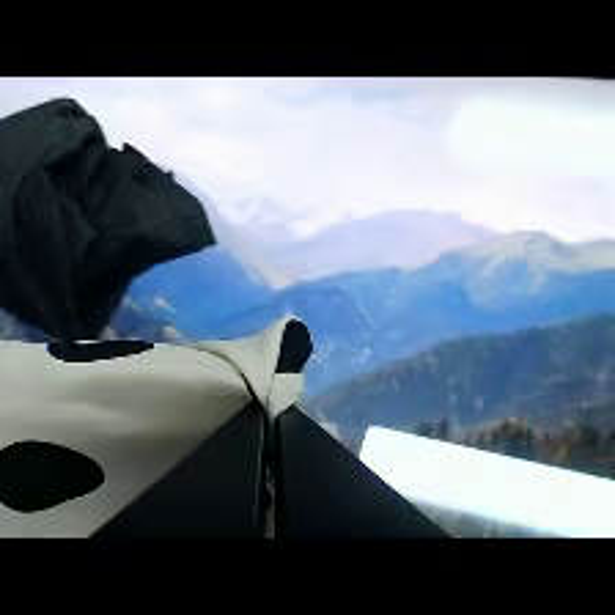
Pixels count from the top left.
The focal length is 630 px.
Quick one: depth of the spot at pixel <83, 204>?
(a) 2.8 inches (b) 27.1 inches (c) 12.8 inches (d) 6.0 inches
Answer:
b
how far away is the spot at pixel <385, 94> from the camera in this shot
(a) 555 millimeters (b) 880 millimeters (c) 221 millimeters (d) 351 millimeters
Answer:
b
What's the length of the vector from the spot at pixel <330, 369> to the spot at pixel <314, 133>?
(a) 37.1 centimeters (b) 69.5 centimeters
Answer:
a
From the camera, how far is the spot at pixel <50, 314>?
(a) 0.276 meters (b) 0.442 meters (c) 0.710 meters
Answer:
c
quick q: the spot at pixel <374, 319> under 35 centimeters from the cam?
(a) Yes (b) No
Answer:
b
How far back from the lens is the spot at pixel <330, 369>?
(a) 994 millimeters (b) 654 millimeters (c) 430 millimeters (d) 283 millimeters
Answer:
b
